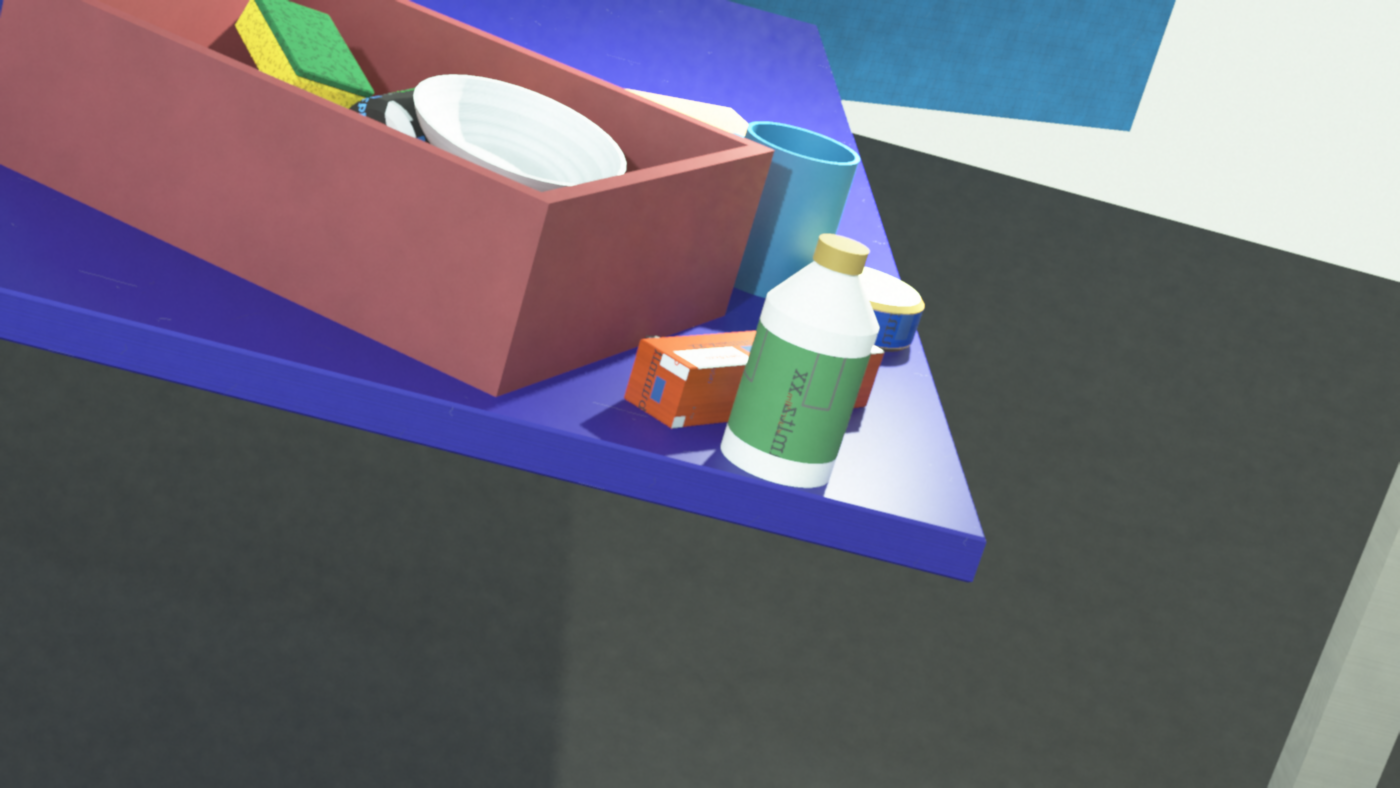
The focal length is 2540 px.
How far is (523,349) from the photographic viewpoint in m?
1.47

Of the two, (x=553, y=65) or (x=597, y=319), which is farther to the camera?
(x=553, y=65)

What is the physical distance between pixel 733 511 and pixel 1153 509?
9.607ft

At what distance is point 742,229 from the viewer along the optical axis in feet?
5.55

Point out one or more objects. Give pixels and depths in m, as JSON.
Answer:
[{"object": "bottle", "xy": [804, 370], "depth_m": 1.438}, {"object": "bowl", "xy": [515, 132], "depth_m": 1.652}]

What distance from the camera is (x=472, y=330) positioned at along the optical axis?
4.794 feet

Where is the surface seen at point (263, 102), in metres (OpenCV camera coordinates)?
(-0.257, -0.172, 1.497)

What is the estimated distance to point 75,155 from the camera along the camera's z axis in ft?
5.14

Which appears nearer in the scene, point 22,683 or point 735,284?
point 735,284

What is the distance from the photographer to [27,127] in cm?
158.1

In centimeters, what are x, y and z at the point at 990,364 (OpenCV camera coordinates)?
(54.9, -5.6, 479.9)

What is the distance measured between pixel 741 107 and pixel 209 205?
2.839ft

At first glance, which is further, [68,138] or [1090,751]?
[1090,751]

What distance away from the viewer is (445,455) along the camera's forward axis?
364.3 centimetres

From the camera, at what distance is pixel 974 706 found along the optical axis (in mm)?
3356

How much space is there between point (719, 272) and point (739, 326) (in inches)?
1.81

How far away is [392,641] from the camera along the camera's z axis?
306.1 cm

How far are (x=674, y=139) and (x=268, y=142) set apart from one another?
1.025 ft
